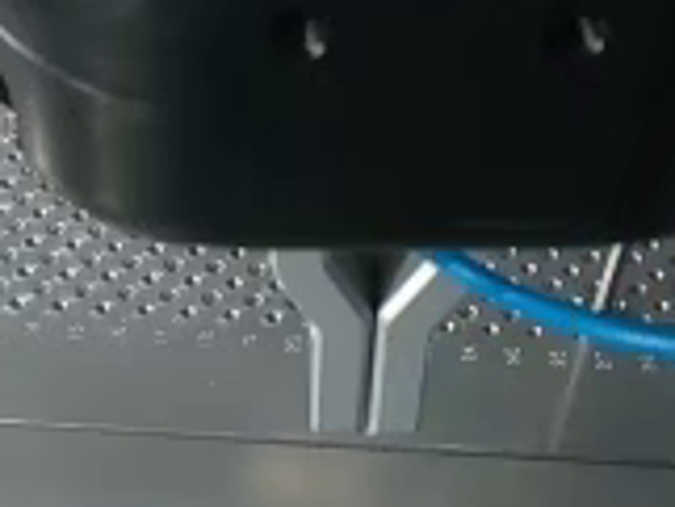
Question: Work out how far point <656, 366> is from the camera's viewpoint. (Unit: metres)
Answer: 0.579 metres

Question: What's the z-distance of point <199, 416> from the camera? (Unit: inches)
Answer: 21.4 inches

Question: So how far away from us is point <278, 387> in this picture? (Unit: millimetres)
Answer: 558 millimetres

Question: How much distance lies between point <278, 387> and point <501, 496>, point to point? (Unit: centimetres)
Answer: 10.7 centimetres

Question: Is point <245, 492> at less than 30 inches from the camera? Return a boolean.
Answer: true

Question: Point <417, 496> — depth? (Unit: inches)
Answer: 20.5 inches

